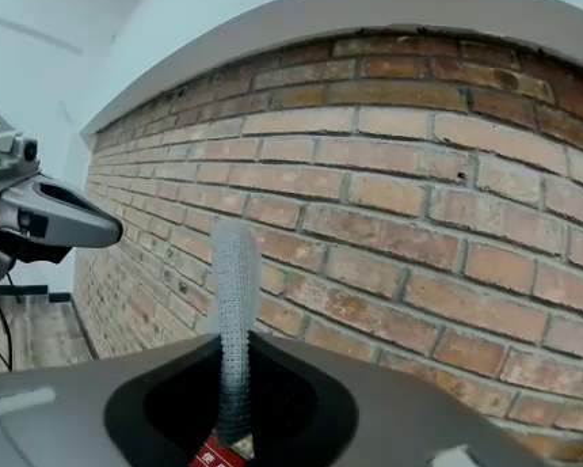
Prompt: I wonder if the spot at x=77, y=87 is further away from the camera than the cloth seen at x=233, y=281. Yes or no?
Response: yes

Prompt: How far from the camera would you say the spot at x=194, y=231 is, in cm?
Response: 45.4 centimetres

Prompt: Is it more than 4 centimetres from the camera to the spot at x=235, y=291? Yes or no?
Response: yes

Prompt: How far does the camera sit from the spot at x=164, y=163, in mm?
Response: 544 millimetres

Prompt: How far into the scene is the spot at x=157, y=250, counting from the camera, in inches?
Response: 20.3 inches

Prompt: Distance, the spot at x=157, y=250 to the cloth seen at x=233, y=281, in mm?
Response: 552 millimetres

